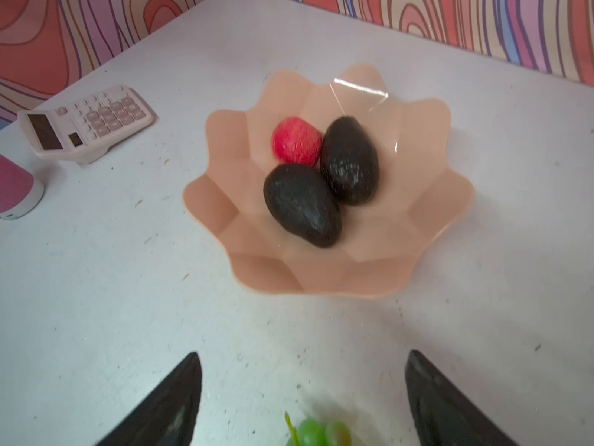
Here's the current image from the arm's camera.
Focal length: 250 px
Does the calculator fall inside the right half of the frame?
no

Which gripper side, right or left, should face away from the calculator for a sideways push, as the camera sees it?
right

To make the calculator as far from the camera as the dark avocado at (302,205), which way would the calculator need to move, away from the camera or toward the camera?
toward the camera

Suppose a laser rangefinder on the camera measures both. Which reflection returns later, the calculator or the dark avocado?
the calculator

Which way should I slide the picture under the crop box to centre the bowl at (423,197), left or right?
left

